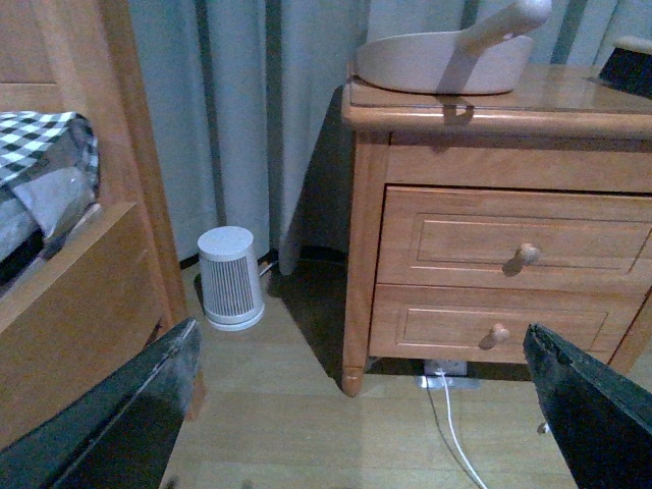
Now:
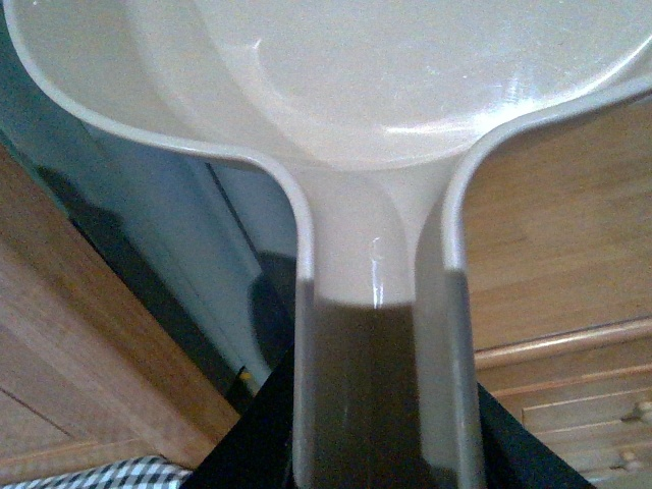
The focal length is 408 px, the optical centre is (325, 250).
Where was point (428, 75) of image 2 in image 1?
out of view
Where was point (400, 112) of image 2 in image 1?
out of view
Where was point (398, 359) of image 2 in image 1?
moved
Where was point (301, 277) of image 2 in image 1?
moved
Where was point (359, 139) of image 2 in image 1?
out of view
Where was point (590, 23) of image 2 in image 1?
out of view
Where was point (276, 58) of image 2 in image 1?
out of view
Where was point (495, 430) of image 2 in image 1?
on the gripper
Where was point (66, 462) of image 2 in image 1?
out of view
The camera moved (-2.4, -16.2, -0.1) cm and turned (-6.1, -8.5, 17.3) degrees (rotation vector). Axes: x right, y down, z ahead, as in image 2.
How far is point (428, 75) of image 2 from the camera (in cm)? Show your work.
Same point in image 1: out of view, so can't triangulate
Depth by eye ≈ 14.9 cm
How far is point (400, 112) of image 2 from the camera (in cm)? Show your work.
Same point in image 1: out of view, so can't triangulate
Depth by eye ≈ 15.0 cm
